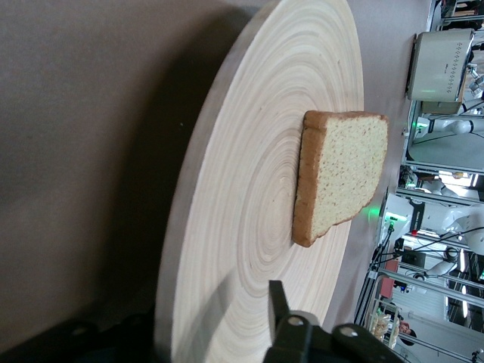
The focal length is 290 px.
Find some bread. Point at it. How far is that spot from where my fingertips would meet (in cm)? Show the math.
Where the fingertips would meet: pixel (225, 295), depth ≈ 16.4 cm
Bread: pixel (343, 145), depth ≈ 24.6 cm
Ahead = object depth − fingertip depth = 24.6 − 16.4 = 8.2 cm
Right of the fingertips ≈ 9.4 cm
Down from the fingertips ≈ -9.5 cm
Straight-line distance = √(ahead² + right² + down²) = √(8.2² + 9.4² + (-9.5)²) = 15.7 cm
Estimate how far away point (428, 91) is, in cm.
111.6
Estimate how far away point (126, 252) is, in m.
0.124
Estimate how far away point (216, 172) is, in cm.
12.0
